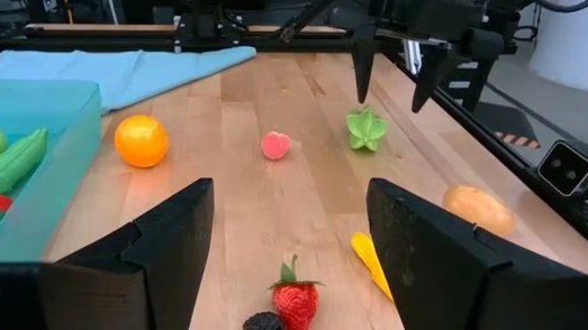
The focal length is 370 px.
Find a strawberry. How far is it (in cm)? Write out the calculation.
Location: (295, 294)
Opposite edges: (274, 284), (317, 304)
Span in the image = sqrt((317 - 274)^2 + (304 - 284)^2) = 47 px
True span ≈ 3.2 cm
Distance = focal length * true span / span in the image = 370 * 3.2 / 47 = 25.2 cm
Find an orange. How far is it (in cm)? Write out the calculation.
Location: (139, 137)
Opposite edges: (122, 121), (161, 160)
Span in the image = sqrt((161 - 122)^2 + (160 - 121)^2) = 55 px
True span ≈ 5.7 cm
Distance = focal length * true span / span in the image = 370 * 5.7 / 55 = 38.3 cm
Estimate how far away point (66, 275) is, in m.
0.04
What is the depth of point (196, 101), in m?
0.53
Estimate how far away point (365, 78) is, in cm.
41.7
